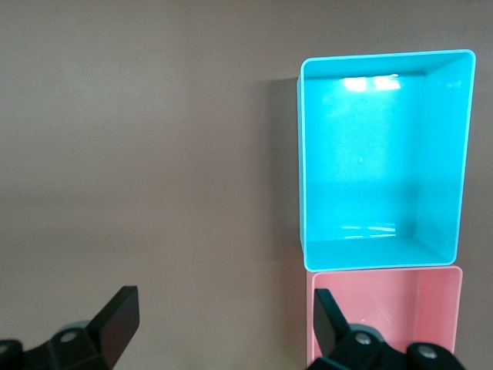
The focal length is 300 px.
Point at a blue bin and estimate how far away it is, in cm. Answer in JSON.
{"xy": [384, 119], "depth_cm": 52.2}
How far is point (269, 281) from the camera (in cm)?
58.1
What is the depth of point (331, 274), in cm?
57.7
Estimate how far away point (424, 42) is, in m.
0.494
